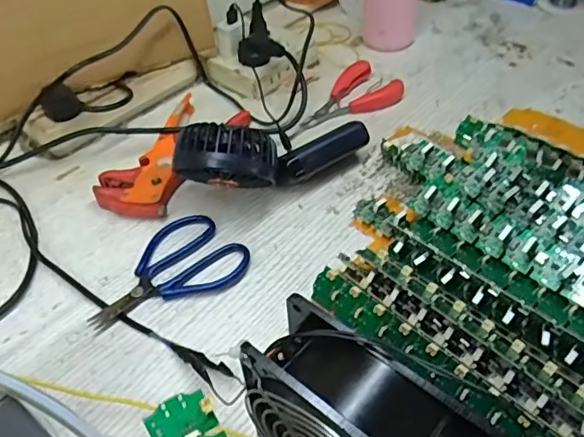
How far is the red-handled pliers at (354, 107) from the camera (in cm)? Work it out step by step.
Edge pixels: (292, 133), (403, 95)
True size across the view ≈ 12.8 cm
Apparent size = √((403 − 292)² + (133 − 95)²) = 117 px
Focal length ≈ 540 px
Depth = focal length × true size ÷ apparent size = 540 × 12.8 ÷ 117 = 59.1 cm
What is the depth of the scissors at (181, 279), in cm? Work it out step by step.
Edge pixels: (89, 318), (250, 262)
True size across the view ≈ 13.8 cm
Apparent size = √((250 − 89)² + (318 − 262)²) = 170 px
Depth = focal length × true size ÷ apparent size = 540 × 13.8 ÷ 170 = 43.8 cm
